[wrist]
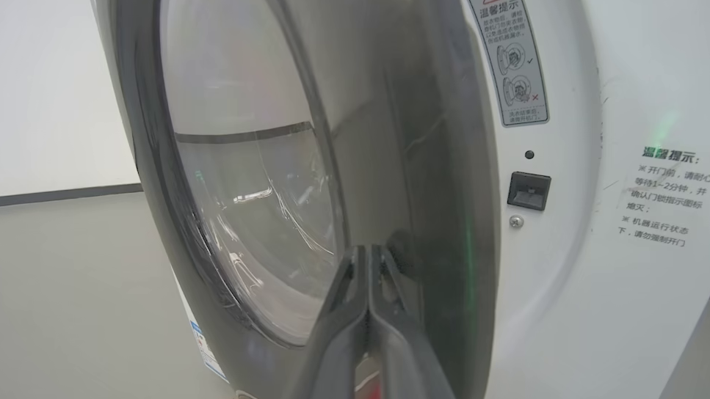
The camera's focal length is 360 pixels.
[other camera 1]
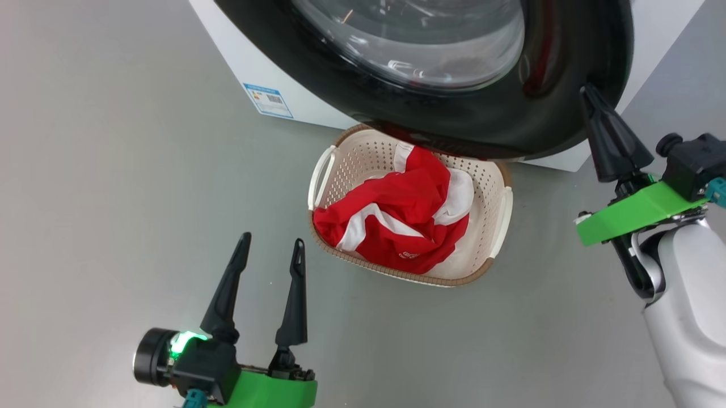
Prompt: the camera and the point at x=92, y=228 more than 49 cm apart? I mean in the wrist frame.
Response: yes

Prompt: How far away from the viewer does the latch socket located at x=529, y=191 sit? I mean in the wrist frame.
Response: 17.8 cm

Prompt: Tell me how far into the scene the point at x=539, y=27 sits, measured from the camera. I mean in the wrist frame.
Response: 14.8 cm

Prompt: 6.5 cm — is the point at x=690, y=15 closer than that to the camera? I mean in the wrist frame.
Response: no

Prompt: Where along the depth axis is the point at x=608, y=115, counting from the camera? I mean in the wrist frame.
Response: 14.1 cm

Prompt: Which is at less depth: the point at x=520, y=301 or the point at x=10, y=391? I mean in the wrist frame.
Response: the point at x=520, y=301

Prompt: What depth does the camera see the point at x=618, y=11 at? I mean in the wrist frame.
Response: 12.8 cm

